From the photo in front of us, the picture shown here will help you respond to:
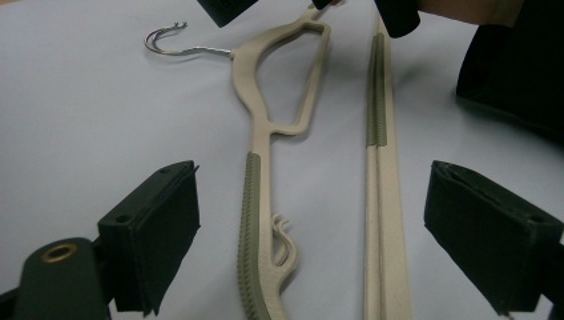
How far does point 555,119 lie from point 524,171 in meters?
0.041

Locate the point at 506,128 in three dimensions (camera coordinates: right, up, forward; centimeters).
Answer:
(16.3, 2.2, 20.7)

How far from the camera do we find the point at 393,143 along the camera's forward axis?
7.39 inches

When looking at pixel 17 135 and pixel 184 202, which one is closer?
pixel 184 202

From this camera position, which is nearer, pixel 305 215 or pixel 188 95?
pixel 305 215

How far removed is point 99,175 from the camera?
161mm

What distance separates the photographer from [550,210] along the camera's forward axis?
0.164m

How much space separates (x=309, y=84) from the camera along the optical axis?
0.731 feet

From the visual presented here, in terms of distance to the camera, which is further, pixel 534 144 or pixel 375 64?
pixel 375 64

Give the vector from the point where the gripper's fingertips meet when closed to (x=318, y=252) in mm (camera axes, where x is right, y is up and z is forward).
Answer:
(8, -39, 28)

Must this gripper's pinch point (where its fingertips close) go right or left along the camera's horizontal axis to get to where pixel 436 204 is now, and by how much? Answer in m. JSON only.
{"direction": "right", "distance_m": 0.038}

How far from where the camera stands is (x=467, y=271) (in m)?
0.079

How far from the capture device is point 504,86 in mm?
192

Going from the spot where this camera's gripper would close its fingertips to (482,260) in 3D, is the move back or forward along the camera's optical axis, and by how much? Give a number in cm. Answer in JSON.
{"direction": "back", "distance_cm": 3.8}

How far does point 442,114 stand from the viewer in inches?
8.37

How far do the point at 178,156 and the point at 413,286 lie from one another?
0.466 ft

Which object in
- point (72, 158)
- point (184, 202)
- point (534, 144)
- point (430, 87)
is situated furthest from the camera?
point (430, 87)

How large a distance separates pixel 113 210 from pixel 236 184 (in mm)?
97

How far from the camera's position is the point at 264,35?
0.867 feet

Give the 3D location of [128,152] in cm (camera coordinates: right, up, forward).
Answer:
(-9.1, 0.4, 17.2)

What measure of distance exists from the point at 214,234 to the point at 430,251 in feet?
0.355

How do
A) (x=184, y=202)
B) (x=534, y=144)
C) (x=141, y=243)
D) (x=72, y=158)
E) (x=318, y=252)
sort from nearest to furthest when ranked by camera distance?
(x=141, y=243), (x=184, y=202), (x=318, y=252), (x=72, y=158), (x=534, y=144)

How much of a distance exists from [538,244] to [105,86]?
246mm

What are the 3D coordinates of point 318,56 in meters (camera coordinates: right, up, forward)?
(0.033, 0.088, 0.248)

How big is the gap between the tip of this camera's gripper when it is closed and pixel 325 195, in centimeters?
5.3

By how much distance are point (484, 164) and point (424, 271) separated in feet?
0.302

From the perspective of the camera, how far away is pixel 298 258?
138 millimetres
